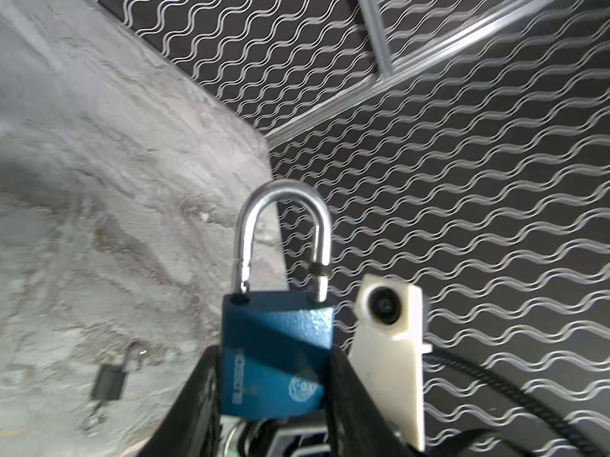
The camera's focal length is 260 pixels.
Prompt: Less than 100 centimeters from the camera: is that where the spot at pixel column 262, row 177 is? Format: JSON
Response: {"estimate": true}

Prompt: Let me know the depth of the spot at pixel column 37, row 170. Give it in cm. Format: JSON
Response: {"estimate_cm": 26}

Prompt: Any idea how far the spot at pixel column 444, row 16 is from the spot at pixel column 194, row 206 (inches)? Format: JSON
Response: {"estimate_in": 27}

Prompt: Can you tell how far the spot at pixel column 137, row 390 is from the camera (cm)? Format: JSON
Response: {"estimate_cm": 32}

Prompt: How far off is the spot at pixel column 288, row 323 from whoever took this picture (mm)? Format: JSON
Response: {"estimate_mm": 82}

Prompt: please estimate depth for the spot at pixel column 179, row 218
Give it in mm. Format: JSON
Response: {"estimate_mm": 435}

